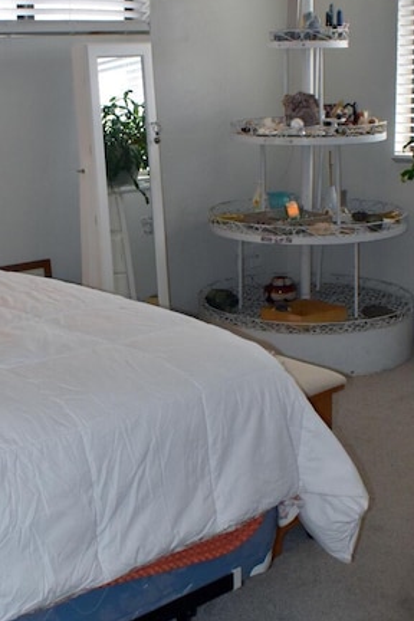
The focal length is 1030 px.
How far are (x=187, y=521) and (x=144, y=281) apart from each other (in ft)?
8.60

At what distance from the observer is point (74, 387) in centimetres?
222

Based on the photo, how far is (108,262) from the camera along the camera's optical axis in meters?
4.47

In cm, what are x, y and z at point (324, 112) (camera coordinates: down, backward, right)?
(-89, -465, 53)

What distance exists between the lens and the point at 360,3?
5.09 m

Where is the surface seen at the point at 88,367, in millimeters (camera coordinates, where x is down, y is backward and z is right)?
(128, -2337, -270)

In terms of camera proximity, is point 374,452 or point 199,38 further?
point 199,38

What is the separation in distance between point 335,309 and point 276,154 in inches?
46.7

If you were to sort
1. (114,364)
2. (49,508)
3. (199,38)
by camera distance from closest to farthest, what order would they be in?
(49,508), (114,364), (199,38)

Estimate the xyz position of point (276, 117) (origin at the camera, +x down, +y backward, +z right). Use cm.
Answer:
(-99, -525, 35)

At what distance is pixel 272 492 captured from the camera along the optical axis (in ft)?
7.94

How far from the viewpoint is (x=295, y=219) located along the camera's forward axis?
4.67m

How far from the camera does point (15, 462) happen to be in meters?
1.97

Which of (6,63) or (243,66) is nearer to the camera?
(6,63)

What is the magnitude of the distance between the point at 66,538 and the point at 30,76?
281cm

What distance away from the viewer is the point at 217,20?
511 centimetres

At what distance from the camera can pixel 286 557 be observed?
9.89ft

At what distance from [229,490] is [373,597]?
70 centimetres

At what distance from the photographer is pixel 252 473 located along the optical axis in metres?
2.37

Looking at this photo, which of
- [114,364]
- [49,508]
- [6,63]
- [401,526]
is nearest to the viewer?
[49,508]

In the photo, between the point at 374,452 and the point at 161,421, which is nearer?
the point at 161,421

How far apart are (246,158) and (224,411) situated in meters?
3.23

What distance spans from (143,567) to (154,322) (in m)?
0.71
